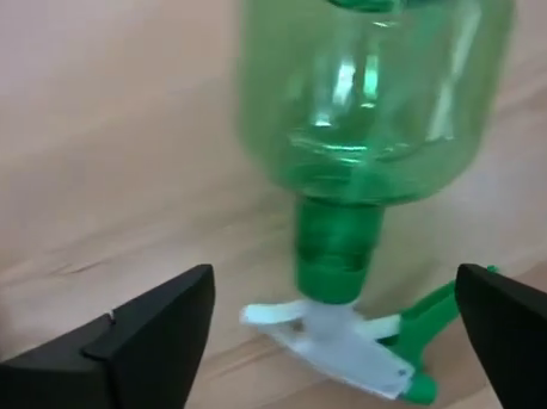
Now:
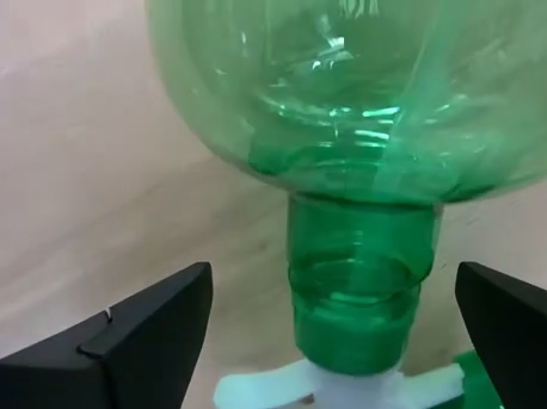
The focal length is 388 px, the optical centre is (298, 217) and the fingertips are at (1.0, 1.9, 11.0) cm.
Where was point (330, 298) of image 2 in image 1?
[318, 257]
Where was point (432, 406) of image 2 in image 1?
[380, 338]
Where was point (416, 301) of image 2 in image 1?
[369, 260]
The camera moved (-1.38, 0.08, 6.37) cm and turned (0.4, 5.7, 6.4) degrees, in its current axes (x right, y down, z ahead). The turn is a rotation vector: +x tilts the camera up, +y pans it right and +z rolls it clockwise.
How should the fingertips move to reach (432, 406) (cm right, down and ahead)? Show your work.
In image 1: (380, 338)
Lens distortion: small
Without the rotation = (380, 338) rotated by (-0.4, -5.7, -6.4) degrees = (353, 331)
Parallax in x = 353 − 432 = -79 px
Pixels from centre = 353 − 298 = 55 px
Depth = (focal length × move right − pixels from centre × move ahead) ÷ parallax = (388 × (-1.38) − 55 × 6.37) ÷ (-79) = (-535.44 − 350.35) ÷ (-79) = -885.79 ÷ (-79) = 11.2 cm
Right of the camera = (x − centre x) × depth ÷ focal length = (432 − 298) × 11.2 ÷ 388 = 3.9 cm
Down from the camera = (y − centre y) × depth ÷ focal length = (406 − 217) × 11.2 ÷ 388 = 5.5 cm
Offset = (right, down, depth) − fingertips = (3.9, 5.5, 11.2) − (1.0, 1.9, 11.0) = (2.9, 3.6, 0.2) cm
Between the fingers? no
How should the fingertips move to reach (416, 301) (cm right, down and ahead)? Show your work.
In image 1: (369, 260)
Lens distortion: small
Without the rotation = (369, 260) rotated by (-0.4, -5.7, -6.4) degrees = (334, 256)
Parallax in x = 334 − 416 = -82 px
Pixels from centre = 334 − 298 = 36 px
Depth = (focal length × move right − pixels from centre × move ahead) ÷ parallax = (388 × (-1.38) − 36 × 6.37) ÷ (-82) = (-535.44 − 229.32) ÷ (-82) = -764.76 ÷ (-82) = 9.3 cm
Right of the camera = (x − centre x) × depth ÷ focal length = (416 − 298) × 9.3 ÷ 388 = 2.8 cm
Down from the camera = (y − centre y) × depth ÷ focal length = (301 − 217) × 9.3 ÷ 388 = 2.0 cm
Offset = (right, down, depth) − fingertips = (2.8, 2.0, 9.3) − (1.0, 1.9, 11.0) = (1.8, 0.1, -1.7) cm
Between the fingers? yes
